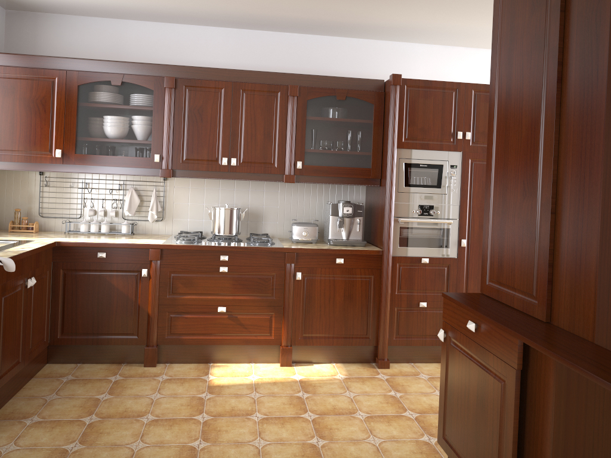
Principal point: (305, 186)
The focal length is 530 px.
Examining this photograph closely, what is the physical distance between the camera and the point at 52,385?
10.2 ft

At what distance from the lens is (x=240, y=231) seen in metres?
3.84

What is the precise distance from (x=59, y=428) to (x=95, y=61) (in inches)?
89.5

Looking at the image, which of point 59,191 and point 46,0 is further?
point 59,191

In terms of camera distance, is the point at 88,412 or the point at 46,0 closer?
the point at 88,412

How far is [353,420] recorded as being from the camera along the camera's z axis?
2.82 meters

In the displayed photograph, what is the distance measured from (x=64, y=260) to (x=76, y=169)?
0.61 metres

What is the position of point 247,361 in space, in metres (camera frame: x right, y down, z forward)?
(-0.40, 1.20, 3.62)

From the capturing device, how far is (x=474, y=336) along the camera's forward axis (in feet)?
6.68

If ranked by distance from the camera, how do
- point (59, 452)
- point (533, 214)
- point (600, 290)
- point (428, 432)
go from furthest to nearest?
1. point (428, 432)
2. point (59, 452)
3. point (533, 214)
4. point (600, 290)

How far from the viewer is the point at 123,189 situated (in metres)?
4.01

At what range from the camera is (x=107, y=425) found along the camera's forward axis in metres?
2.64

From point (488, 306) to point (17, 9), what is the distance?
3821 millimetres

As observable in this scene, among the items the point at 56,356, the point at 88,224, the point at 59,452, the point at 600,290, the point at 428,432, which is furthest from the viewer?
the point at 88,224

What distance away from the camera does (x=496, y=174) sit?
2251 millimetres

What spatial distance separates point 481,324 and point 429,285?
71.0 inches

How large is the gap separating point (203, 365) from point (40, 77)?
7.26ft

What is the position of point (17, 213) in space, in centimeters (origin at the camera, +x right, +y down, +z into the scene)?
(-208, 19, 381)

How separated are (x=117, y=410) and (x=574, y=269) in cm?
236

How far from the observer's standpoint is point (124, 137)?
359 centimetres

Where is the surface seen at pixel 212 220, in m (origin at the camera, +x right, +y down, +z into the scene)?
(-0.67, 0.25, 3.80)

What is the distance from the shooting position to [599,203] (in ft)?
5.38
